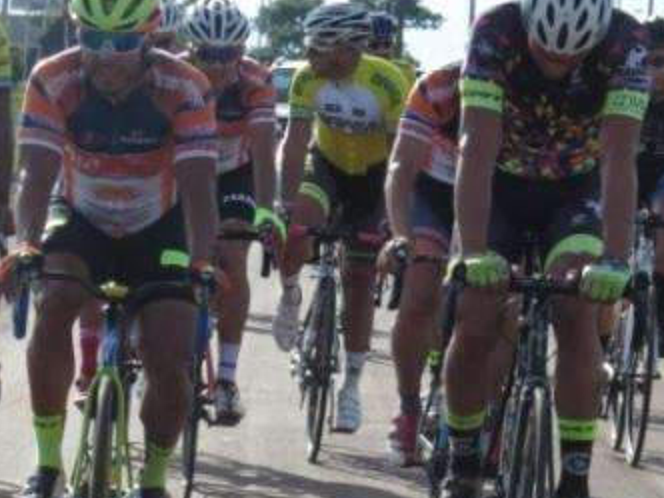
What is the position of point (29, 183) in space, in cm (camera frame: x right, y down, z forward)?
(-94, -21, 760)

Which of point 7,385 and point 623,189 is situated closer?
point 623,189

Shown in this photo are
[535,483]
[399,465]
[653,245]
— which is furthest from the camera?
[653,245]

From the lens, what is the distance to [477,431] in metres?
7.80

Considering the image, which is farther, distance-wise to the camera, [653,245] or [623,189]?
[653,245]

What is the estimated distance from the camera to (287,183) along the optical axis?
11.3 m

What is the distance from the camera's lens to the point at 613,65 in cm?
751

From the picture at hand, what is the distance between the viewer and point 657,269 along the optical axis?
12379 millimetres

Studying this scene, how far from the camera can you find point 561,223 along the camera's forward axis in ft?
25.5

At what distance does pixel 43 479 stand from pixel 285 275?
4259mm

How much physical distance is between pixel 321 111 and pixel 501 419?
3.72m

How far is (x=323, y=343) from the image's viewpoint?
11233 millimetres

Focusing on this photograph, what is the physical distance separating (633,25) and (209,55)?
362 centimetres

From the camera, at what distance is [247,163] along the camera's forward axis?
11326 mm

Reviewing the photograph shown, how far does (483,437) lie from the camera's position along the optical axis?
25.9 ft

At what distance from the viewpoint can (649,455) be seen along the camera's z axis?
38.3ft

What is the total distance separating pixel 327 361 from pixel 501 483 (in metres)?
3.67

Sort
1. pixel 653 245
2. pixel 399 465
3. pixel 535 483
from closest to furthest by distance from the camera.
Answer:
1. pixel 535 483
2. pixel 399 465
3. pixel 653 245

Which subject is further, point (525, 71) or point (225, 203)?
point (225, 203)

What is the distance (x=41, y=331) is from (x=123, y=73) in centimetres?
85

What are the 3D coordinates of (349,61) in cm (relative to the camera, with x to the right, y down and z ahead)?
(8, -86, 1114)

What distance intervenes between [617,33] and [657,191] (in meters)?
4.81

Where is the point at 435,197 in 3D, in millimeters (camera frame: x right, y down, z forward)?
(404, -204, 9584)
